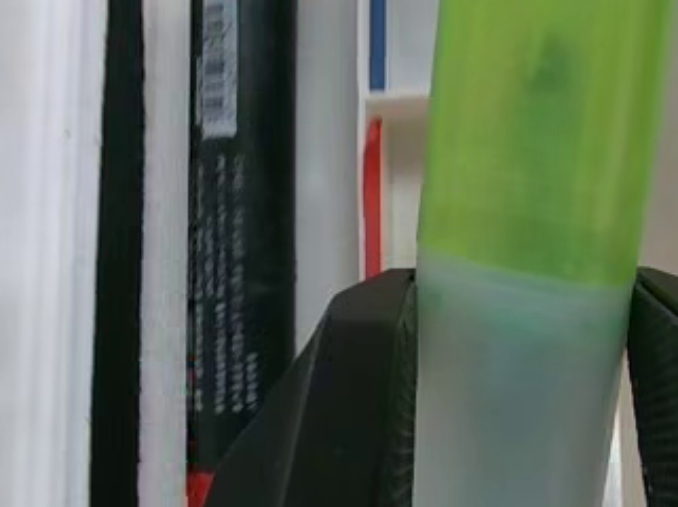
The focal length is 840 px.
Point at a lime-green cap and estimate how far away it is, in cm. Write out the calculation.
Position in the image: (548, 51)
Opposite edges: (432, 105), (656, 127)
Size in the image = √((656 - 432)² + (127 - 105)²) = 225 px
Actual size ≈ 2.5 cm
Depth = focal length · actual size / size in the image = 840 · 2.5 / 225 = 9.3 cm
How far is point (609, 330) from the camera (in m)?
0.09
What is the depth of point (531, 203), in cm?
9.1
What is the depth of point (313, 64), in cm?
16.2
